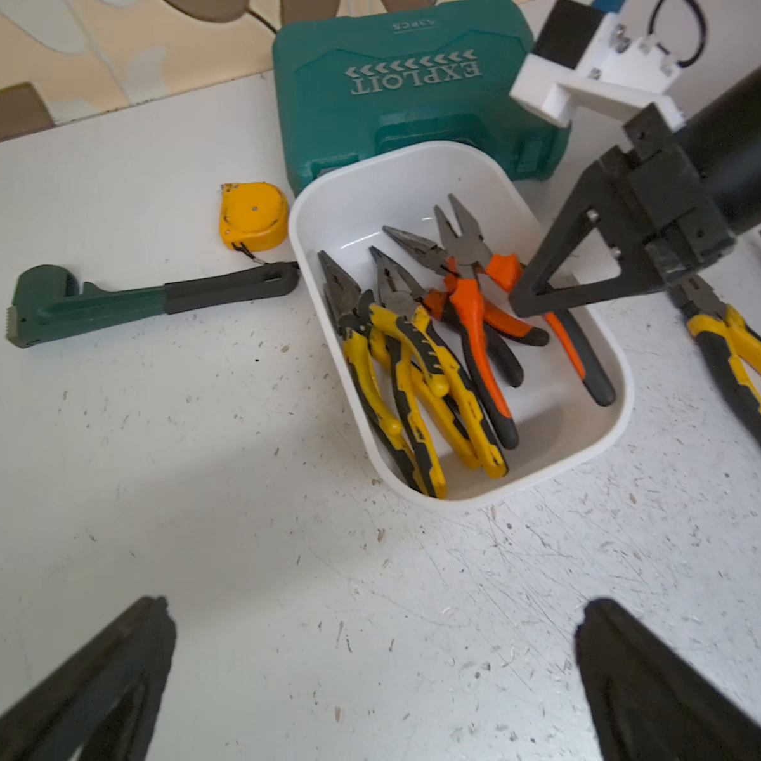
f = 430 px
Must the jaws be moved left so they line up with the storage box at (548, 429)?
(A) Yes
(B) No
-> (B)
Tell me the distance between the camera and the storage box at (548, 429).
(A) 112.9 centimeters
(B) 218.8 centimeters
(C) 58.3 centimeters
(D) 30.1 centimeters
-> (D)
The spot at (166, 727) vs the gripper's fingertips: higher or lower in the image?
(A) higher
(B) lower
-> (B)
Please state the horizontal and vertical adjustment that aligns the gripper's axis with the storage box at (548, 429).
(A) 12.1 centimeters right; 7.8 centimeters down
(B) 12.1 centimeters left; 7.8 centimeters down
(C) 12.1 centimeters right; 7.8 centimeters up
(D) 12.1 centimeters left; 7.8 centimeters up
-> (A)
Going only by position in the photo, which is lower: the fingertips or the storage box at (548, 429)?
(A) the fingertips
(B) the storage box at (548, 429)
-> (A)
